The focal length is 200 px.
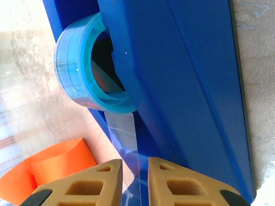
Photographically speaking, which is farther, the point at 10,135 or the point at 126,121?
the point at 10,135

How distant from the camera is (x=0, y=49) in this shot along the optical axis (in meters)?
0.482

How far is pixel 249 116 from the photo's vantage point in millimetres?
108

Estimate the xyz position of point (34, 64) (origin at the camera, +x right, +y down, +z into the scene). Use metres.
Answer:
(-0.171, -0.064, 0.329)

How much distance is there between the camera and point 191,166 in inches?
3.21

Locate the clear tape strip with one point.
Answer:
(123, 131)

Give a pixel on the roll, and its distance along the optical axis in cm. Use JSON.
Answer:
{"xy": [82, 65], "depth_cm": 6.4}

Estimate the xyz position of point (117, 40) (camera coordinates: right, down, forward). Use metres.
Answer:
(-0.006, -0.019, 0.061)

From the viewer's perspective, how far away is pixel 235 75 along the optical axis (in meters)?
0.095

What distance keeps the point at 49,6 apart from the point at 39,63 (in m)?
0.259

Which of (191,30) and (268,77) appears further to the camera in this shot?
(268,77)

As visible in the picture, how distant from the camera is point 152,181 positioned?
75mm

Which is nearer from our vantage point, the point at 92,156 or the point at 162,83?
the point at 162,83

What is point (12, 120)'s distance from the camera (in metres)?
0.685

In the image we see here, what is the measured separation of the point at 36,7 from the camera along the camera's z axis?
25.5cm

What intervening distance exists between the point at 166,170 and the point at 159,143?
0.010 metres

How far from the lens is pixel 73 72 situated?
66 mm

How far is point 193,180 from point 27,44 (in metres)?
0.350

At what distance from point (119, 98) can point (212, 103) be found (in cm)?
3.9
